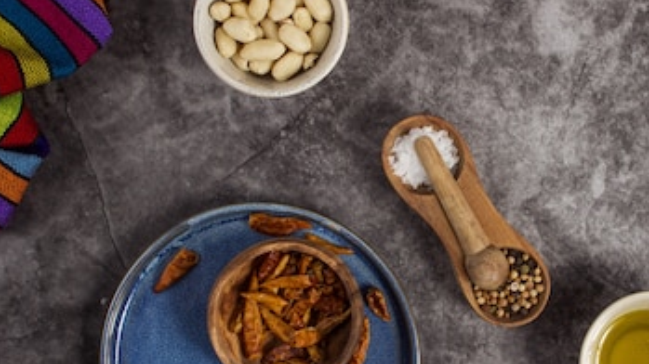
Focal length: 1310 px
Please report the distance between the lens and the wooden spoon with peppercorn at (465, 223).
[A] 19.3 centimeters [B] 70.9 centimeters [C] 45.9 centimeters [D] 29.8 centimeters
B
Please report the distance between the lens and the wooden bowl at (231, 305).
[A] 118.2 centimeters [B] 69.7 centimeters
B
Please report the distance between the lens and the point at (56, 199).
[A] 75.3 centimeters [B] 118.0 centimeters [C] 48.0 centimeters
A
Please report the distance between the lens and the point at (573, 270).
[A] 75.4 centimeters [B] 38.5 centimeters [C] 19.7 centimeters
A
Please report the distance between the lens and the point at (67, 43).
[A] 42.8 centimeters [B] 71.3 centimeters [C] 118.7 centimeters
B
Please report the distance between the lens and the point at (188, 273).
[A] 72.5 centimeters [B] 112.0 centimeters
A
